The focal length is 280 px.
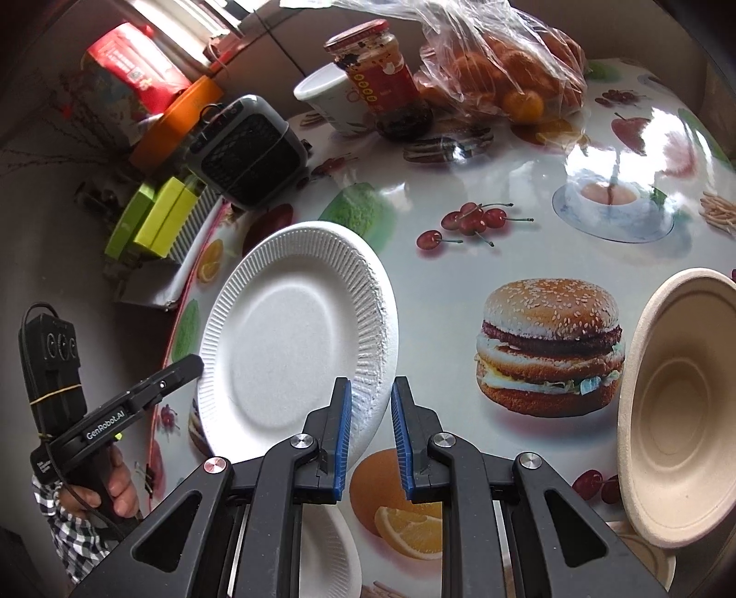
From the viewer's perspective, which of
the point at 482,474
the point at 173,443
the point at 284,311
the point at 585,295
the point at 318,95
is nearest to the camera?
the point at 482,474

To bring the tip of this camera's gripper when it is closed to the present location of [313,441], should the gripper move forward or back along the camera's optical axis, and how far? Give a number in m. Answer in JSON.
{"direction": "back", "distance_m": 0.050}

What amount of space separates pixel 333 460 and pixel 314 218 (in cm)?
24.8

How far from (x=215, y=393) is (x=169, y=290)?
370 millimetres

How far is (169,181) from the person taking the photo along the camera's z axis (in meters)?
0.41

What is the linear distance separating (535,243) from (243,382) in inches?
8.77

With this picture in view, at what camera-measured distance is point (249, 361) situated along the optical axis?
0.19m

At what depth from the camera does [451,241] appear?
0.19 metres

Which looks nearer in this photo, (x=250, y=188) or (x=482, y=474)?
(x=482, y=474)

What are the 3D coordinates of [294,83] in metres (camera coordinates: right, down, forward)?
(-0.155, -0.489, 0.444)

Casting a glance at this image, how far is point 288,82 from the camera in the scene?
0.44 m

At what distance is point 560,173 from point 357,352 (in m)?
0.21

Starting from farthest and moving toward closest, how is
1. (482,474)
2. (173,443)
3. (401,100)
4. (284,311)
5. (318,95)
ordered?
1. (173,443)
2. (318,95)
3. (401,100)
4. (284,311)
5. (482,474)

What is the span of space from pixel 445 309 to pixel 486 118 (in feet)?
0.66

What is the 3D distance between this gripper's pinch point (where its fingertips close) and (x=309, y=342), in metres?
0.05

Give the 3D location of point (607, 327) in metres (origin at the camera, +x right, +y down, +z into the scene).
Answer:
(0.141, 0.009, 0.121)

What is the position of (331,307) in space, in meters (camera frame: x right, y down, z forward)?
(-0.020, -0.003, 0.162)

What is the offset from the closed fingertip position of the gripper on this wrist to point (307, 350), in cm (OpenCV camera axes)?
(-3.6, -1.4, 3.3)

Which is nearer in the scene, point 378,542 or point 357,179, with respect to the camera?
point 378,542

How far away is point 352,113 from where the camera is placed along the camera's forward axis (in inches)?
10.87

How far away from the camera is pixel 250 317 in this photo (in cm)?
20.1

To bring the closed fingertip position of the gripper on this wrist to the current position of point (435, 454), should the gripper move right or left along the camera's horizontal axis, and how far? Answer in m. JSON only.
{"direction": "right", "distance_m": 0.019}

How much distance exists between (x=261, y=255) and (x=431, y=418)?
164 mm

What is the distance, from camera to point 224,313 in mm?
207

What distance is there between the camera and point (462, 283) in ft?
0.58

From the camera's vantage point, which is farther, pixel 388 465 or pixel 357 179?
pixel 357 179

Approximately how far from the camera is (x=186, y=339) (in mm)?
322
